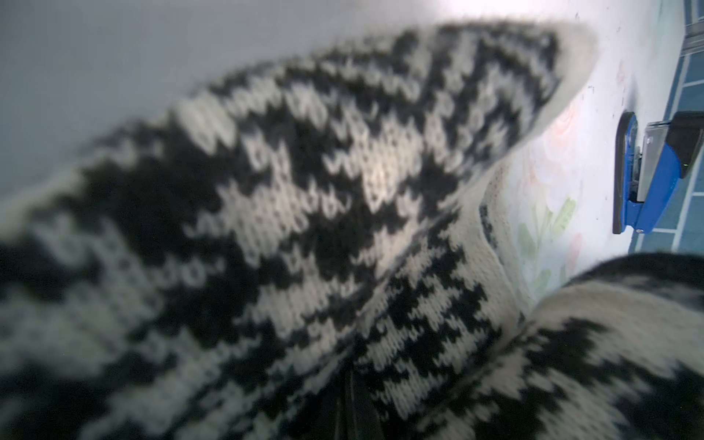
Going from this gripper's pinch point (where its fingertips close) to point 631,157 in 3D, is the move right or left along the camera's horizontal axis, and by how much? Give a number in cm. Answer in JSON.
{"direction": "right", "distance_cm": 32.8}

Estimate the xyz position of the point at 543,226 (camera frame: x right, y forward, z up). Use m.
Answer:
(0.162, 0.201, 0.004)

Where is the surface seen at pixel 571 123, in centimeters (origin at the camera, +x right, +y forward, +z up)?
(18.2, 19.8, 8.2)

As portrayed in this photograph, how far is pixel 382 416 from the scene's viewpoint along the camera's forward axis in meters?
0.080

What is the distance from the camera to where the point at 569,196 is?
0.222 meters

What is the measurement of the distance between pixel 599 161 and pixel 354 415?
0.341 m

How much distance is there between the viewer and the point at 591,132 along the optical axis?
22.8 cm

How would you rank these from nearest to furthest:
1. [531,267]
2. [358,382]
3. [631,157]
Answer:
[358,382] < [531,267] < [631,157]

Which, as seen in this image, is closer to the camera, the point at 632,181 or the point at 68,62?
the point at 68,62

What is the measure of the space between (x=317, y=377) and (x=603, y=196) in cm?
38.3

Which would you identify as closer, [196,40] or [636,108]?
[196,40]

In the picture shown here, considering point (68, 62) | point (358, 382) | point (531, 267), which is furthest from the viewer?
point (531, 267)

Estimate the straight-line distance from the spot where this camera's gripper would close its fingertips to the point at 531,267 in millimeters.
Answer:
185

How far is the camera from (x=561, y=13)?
0.157 metres

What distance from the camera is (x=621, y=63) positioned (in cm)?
24.0

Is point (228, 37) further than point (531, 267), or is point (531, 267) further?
point (531, 267)

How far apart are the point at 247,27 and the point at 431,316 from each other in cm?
9.8

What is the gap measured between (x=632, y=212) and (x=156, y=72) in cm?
48.6

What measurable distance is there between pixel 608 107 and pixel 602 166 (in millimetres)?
57

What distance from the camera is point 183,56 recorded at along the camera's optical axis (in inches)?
2.30

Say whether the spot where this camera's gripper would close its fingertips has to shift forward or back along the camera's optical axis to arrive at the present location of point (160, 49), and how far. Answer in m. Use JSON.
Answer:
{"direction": "back", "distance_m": 0.039}

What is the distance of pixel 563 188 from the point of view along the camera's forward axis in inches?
8.27

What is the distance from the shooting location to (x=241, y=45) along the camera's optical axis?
0.064m

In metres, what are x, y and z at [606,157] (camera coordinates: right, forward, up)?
(0.280, 0.265, 0.076)

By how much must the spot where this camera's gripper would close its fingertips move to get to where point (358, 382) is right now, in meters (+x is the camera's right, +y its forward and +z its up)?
(0.004, -0.015, 0.005)

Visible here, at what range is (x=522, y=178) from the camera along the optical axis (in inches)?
6.53

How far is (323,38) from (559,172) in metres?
0.221
